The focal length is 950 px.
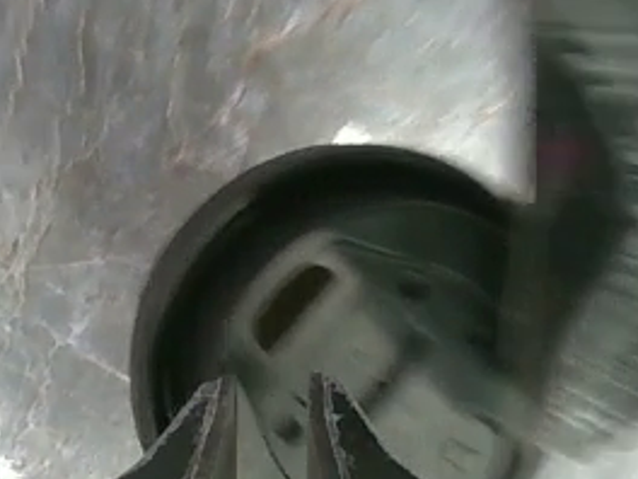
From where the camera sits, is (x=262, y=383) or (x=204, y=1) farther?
(x=204, y=1)

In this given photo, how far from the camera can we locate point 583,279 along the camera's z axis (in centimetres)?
13.1

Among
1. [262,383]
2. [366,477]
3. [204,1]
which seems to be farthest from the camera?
[204,1]

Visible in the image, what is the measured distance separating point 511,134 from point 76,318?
0.450ft

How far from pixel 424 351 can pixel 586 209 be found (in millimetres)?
53

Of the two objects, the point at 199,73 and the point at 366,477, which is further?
the point at 199,73

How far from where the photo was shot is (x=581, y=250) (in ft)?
0.42

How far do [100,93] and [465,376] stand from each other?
13.4 cm

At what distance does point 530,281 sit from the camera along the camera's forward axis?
150mm

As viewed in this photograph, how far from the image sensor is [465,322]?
6.70 inches

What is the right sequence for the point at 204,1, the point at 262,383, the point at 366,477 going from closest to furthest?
the point at 366,477 → the point at 262,383 → the point at 204,1

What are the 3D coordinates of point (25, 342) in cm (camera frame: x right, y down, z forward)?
(-8.0, 2.8, 25.4)

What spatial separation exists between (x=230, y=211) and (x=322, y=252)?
0.075 ft

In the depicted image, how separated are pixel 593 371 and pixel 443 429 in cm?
4.0

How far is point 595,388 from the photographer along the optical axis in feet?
0.46

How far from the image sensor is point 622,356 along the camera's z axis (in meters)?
0.14

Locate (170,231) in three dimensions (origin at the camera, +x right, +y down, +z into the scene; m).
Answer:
(-0.041, -0.002, 0.262)

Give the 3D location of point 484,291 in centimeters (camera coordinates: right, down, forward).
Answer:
(2.9, 0.9, 17.0)

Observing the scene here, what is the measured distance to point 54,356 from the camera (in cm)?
25.6

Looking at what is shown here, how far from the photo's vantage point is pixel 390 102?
0.901ft

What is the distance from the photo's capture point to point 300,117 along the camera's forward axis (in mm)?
268

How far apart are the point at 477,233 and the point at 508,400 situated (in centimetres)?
3.1
